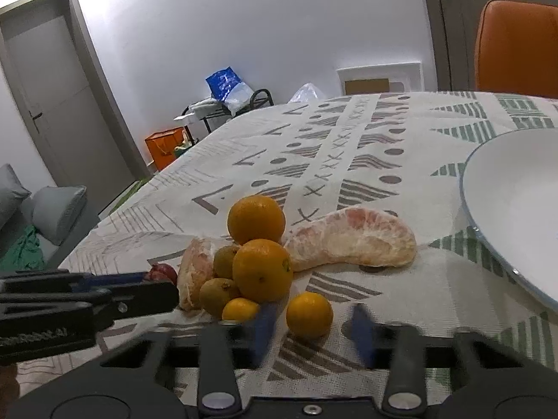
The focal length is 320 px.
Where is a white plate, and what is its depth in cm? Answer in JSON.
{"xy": [554, 200], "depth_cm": 18.7}
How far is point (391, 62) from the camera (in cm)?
145.0
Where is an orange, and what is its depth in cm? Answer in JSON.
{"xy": [261, 266], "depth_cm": 17.7}
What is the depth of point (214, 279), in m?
0.189
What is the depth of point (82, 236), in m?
1.263
